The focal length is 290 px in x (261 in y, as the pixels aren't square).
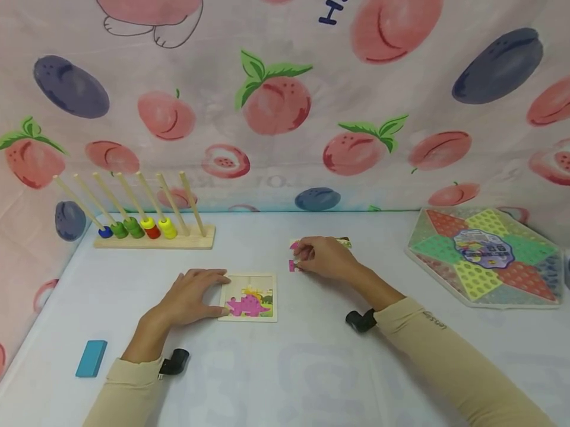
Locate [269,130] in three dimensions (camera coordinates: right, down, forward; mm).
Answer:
(-28, -157, 487)

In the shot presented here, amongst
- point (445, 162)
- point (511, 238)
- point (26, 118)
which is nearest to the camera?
point (26, 118)

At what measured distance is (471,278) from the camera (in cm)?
58.6

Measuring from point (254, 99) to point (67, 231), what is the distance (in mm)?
514

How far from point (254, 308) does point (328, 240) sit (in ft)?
0.649

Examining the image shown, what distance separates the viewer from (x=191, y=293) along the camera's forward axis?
47.1cm

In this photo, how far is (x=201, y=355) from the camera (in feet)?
1.538

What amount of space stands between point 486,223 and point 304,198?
1.303 feet

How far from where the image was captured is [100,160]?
1.739 ft

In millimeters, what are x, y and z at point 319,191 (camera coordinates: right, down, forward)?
(74, -53, 640)

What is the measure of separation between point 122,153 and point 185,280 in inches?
11.71

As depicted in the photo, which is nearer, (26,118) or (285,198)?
(26,118)

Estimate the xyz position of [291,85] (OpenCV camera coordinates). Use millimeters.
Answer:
(8, -209, 425)

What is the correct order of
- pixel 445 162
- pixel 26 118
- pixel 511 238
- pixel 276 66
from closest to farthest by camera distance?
pixel 276 66 < pixel 26 118 < pixel 445 162 < pixel 511 238

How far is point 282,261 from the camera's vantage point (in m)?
0.608

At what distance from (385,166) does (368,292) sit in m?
0.270

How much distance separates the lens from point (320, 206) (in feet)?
2.260

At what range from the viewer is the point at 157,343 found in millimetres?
402

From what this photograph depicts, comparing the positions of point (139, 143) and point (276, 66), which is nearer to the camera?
point (276, 66)

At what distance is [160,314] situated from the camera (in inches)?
16.69

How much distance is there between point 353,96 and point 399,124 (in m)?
0.094

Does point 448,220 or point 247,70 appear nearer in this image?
point 247,70

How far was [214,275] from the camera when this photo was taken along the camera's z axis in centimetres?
53.5
